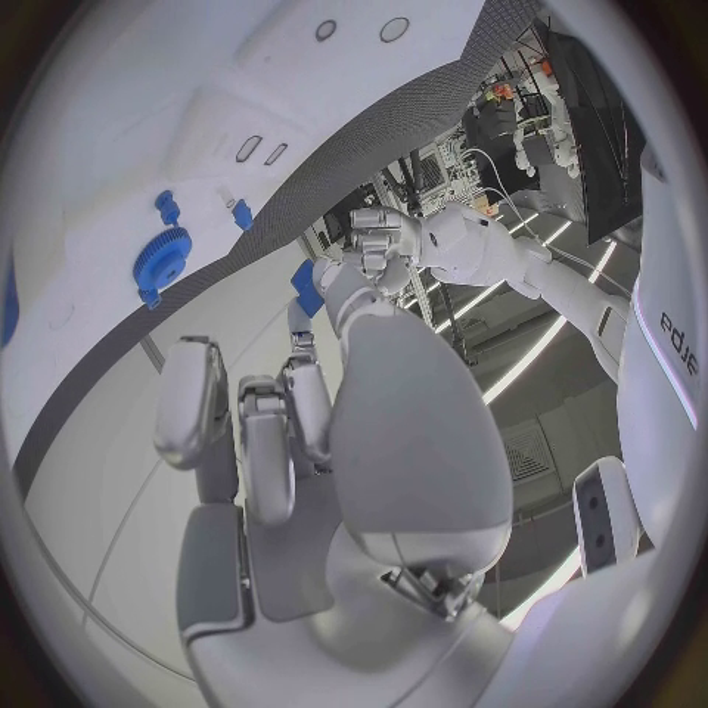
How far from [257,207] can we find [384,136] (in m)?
0.232

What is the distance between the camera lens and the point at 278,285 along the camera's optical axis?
45.94 inches

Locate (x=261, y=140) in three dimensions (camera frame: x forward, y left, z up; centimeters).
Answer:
(11.0, 6.5, 13.0)

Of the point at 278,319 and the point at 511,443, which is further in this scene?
the point at 511,443

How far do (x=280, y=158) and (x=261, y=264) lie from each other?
1.072 meters

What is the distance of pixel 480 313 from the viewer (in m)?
3.266

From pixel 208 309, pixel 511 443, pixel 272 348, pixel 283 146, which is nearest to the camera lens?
pixel 283 146

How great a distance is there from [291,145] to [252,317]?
40.68 inches

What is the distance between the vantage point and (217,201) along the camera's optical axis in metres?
0.146

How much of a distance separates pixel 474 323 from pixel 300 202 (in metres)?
3.957

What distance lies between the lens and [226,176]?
0.120 m

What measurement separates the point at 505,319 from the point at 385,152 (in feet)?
12.624

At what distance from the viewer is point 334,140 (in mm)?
196

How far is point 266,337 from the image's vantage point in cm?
111.6

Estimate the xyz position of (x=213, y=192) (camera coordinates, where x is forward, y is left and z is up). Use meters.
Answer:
(0.129, 0.118, 0.114)

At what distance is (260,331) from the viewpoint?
108.8 cm

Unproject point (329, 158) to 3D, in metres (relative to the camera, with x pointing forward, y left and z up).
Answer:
(0.239, 0.027, 0.231)

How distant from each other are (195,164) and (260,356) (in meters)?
1.086

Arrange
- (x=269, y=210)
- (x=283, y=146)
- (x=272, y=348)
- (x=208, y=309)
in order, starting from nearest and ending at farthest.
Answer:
(x=283, y=146)
(x=269, y=210)
(x=208, y=309)
(x=272, y=348)

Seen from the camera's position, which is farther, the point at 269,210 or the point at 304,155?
the point at 269,210

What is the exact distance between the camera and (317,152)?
0.203 meters

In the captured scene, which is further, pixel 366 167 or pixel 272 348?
pixel 272 348

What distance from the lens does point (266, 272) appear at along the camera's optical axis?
1.112 meters
